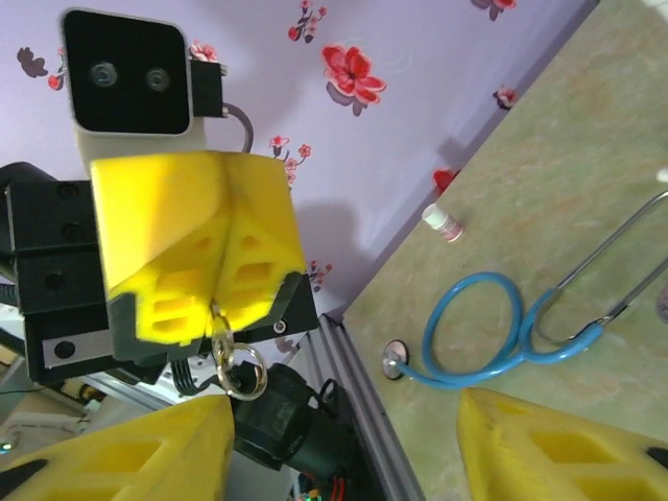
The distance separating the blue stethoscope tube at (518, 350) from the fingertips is 298 mm.
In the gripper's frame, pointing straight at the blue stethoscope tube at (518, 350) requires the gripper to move down.
